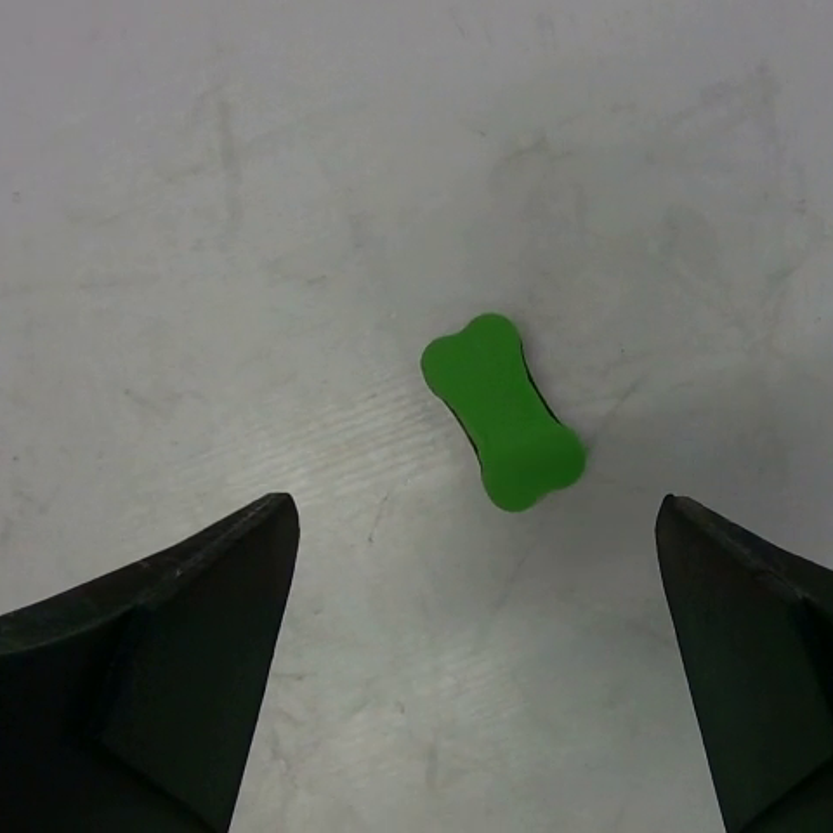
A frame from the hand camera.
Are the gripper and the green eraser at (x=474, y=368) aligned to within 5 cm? no
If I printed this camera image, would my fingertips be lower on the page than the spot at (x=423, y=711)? no
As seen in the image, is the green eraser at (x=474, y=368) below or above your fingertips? above
